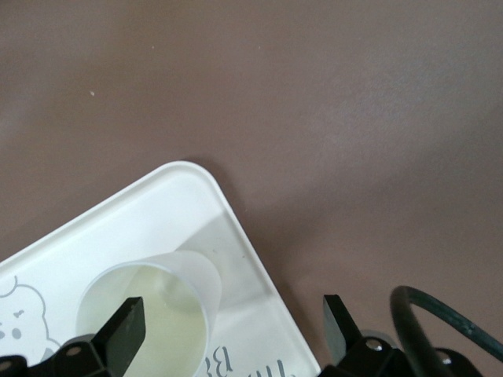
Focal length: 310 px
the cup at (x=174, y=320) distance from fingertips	10.2 cm
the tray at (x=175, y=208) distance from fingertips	10.7 cm
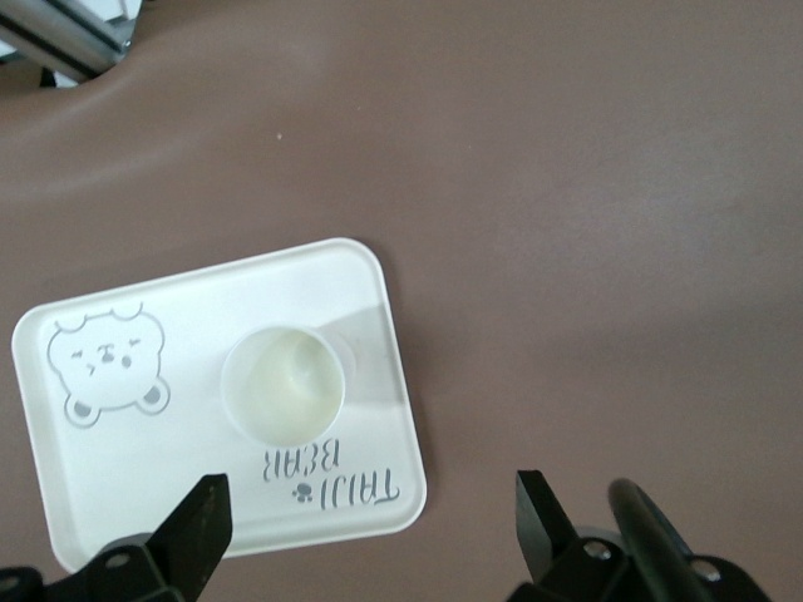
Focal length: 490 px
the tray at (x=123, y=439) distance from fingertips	31.7 cm
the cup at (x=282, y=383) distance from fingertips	22.4 cm
